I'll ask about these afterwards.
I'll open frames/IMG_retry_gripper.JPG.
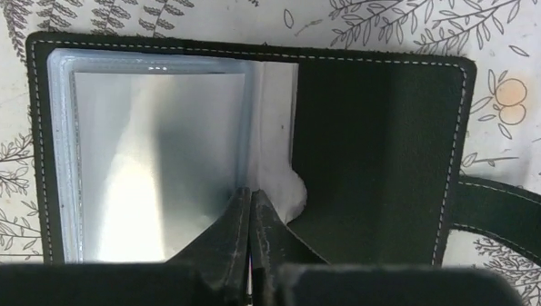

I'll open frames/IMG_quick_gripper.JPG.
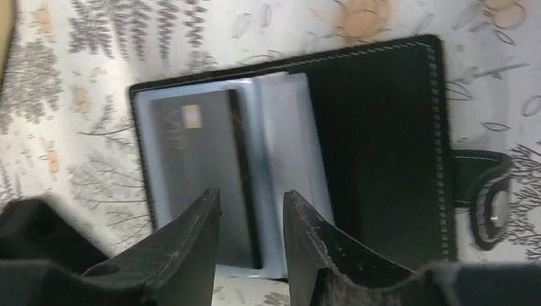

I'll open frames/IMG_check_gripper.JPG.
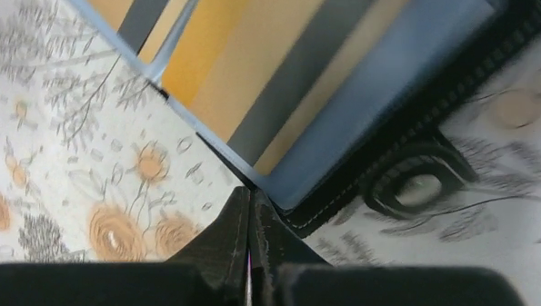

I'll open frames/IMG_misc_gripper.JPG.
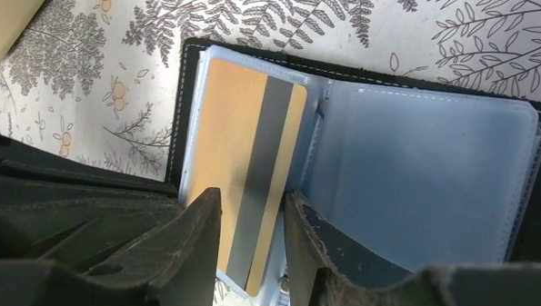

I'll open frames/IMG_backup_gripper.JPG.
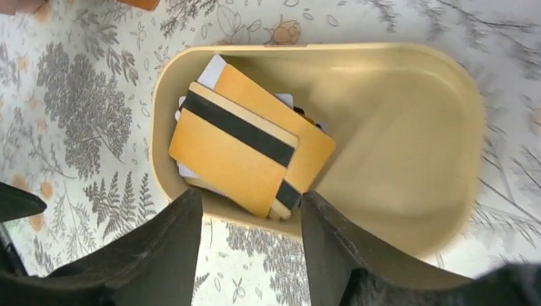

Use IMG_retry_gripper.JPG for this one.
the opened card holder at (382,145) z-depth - 14.0 cm
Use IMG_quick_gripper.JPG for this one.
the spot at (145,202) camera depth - 23.3 cm
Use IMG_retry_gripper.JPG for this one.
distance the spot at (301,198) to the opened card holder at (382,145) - 3.5 cm
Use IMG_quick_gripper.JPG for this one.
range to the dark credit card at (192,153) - 18.8 cm
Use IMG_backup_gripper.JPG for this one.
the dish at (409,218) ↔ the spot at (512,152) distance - 5.8 cm
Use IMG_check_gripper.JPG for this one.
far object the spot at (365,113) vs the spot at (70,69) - The spot at (70,69)
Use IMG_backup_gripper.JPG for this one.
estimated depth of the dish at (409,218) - 21.2 cm
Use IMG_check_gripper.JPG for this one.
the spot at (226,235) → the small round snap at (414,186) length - 6.2 cm
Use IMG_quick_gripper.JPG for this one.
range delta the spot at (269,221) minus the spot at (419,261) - 2.8 cm
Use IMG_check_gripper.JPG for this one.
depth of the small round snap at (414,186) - 12.3 cm
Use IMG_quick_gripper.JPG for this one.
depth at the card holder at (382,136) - 14.9 cm
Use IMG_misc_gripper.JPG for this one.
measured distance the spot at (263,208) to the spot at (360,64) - 6.4 cm
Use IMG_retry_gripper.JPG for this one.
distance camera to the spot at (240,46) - 13.9 cm
